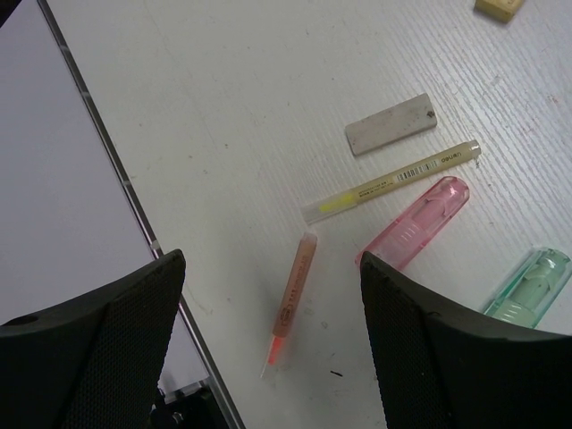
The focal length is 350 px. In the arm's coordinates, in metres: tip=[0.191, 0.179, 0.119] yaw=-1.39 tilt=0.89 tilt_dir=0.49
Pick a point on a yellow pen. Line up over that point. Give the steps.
Yellow pen: at (394, 180)
Where the gripper would land: (331, 236)
Gap right in the picture ≈ 0.043 m
Gap up in the picture ≈ 0.039 m
Picture right, in the arm's axes = (cos(yaw), sin(yaw)) = (cos(-1.39), sin(-1.39)) = (0.180, -0.984)
Picture up, in the arm's axes = (-sin(yaw), cos(yaw)) = (0.984, 0.180)
Move = gap right · picture right + gap up · picture up = 0.043 · (0.180, -0.984) + 0.039 · (0.984, 0.180) = (0.046, -0.035) m
Target = tip + move = (0.191, 0.179) + (0.046, -0.035) = (0.237, 0.144) m
Distance to move = √(0.046² + (-0.035)²) = 0.058 m
Lined up to begin with (within 0.02 m)? 0.058 ≥ 0.02, so no
